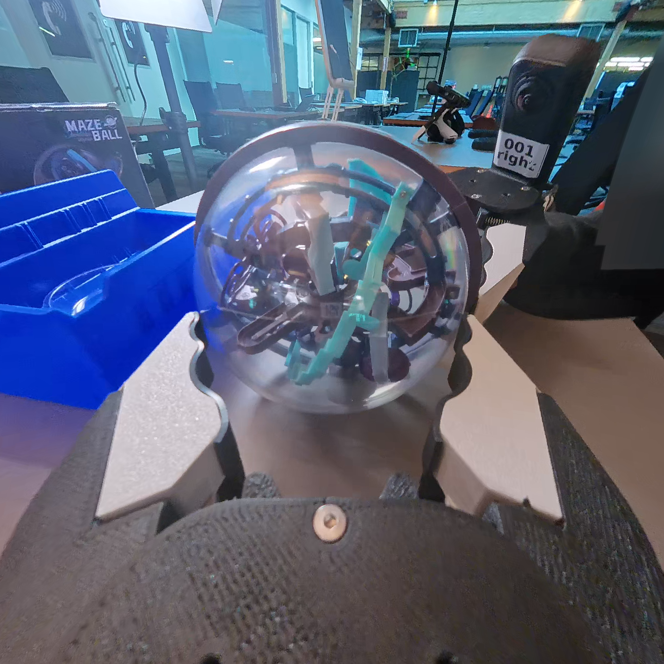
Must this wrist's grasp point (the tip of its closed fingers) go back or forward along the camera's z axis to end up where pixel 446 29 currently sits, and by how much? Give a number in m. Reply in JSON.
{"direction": "forward", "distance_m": 4.738}

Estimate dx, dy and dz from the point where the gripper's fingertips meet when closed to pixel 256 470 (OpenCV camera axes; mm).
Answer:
(-47, 102, 23)

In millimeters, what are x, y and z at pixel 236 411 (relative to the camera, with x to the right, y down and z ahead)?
(-71, 59, 207)

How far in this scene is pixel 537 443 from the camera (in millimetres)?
69

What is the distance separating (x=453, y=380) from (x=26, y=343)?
216mm

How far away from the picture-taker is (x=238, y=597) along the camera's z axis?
42 millimetres

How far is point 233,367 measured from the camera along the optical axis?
13.4 centimetres

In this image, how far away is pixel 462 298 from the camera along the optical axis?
0.129m

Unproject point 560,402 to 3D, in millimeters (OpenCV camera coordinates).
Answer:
(179, 55, 218)

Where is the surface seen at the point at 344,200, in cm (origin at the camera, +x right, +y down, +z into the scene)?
(0.5, -5.2, 10.9)

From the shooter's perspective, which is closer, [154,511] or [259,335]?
[154,511]

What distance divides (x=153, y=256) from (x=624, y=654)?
0.233m

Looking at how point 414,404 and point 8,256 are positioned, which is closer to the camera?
point 414,404

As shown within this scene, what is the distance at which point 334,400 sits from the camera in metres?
0.135

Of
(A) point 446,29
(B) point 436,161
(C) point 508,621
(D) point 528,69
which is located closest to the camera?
(C) point 508,621

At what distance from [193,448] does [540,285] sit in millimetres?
362

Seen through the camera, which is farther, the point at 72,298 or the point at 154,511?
the point at 72,298

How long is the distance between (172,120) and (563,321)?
823mm

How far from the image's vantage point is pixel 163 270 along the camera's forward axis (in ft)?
0.639

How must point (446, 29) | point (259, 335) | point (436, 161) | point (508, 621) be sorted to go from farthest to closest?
point (446, 29) → point (436, 161) → point (259, 335) → point (508, 621)

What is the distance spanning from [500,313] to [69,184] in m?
0.501

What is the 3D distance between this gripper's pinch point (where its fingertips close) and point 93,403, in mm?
185

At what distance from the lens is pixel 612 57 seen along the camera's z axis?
480.3 centimetres

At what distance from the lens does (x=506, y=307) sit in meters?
0.315

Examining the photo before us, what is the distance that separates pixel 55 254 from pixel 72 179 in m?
0.090

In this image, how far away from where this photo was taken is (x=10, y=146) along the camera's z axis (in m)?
0.278

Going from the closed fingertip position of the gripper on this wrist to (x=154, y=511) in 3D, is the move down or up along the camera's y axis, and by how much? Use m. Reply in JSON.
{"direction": "down", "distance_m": 0.050}
